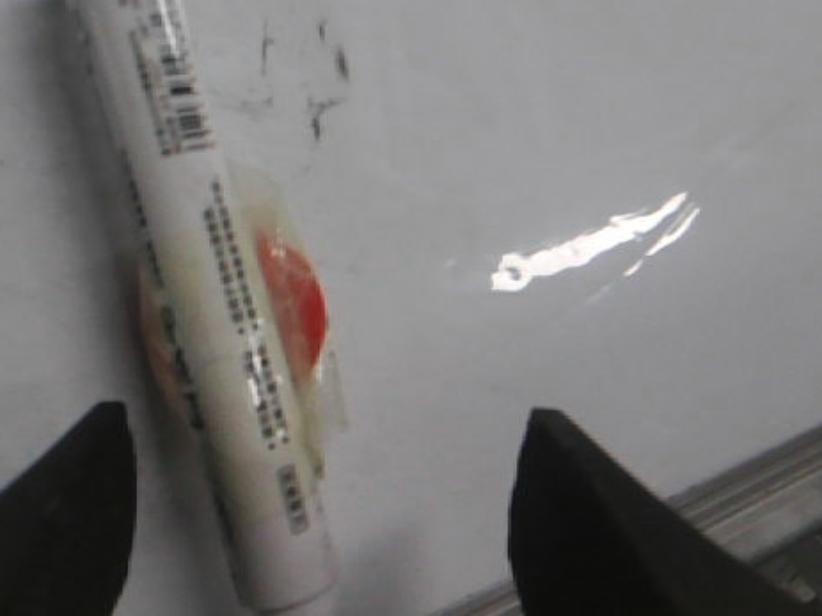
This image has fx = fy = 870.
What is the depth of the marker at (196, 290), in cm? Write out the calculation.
True span ≈ 1.9 cm
Endpoints: (148, 303), (268, 271)
Span in pixels = √((268 − 148)² + (303 − 271)²) = 124 px
Depth = focal length × true span / span in pixels = 870 × 1.9 / 124 = 13.3 cm
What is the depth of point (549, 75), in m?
0.185
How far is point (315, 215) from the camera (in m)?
0.160
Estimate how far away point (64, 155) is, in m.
0.142
